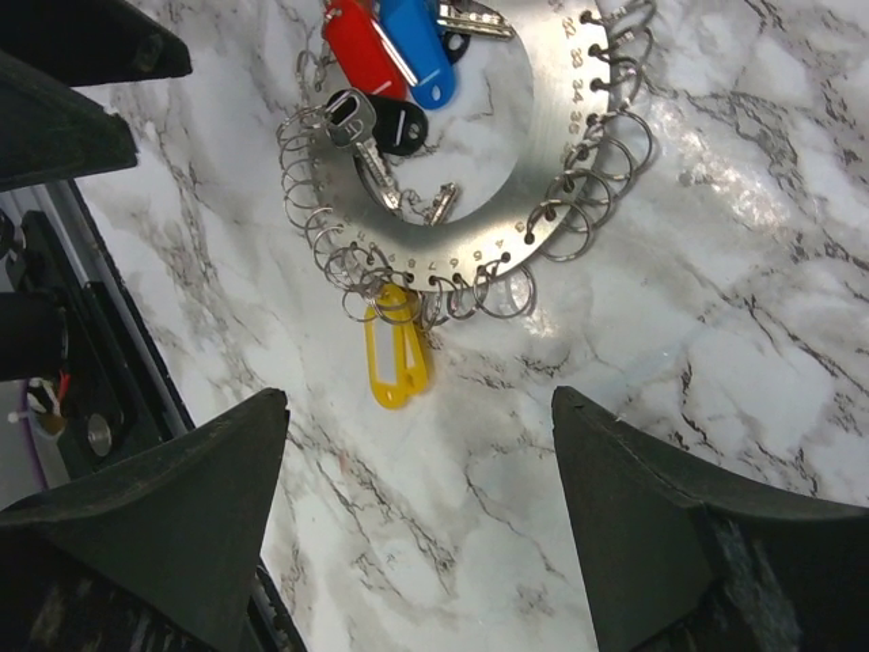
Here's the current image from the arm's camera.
### A scan reads the image's pixels row by row starting from the bottom. Which does it reach first, the red tag seen at <370, 68> or the yellow tag seen at <397, 360>?
[A] the red tag
[B] the yellow tag
[B] the yellow tag

### Rotating the picture 90 degrees counterclockwise, which would sit farther left, the yellow tag seen at <397, 360> or the blue tag seen at <409, 23>?
[A] the blue tag
[B] the yellow tag
[A] the blue tag

